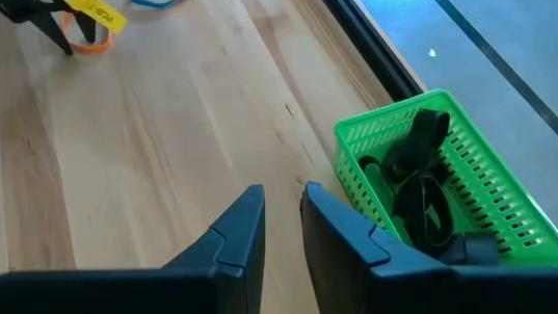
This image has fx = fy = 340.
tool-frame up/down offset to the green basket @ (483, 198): Down: 8 cm
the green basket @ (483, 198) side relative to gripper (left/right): Right
